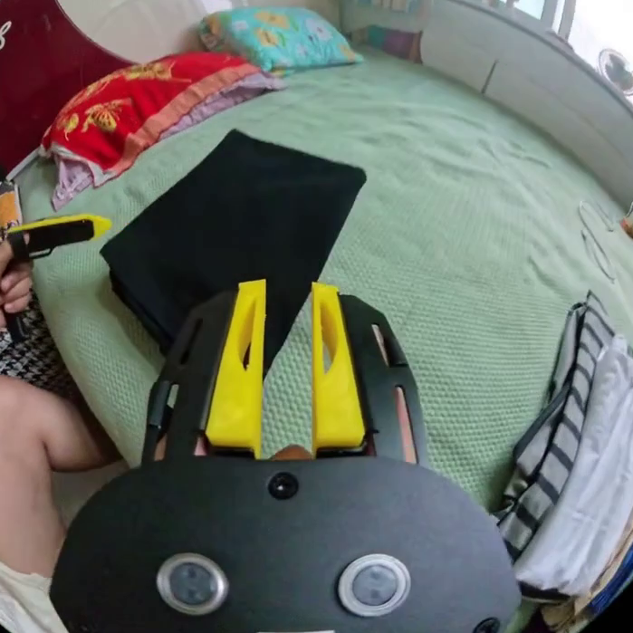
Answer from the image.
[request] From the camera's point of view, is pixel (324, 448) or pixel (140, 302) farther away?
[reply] pixel (140, 302)
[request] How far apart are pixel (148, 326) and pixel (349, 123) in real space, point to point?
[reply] 19.1 inches
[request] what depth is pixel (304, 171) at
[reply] 11.6 inches
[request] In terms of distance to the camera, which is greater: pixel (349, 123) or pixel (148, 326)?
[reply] pixel (349, 123)
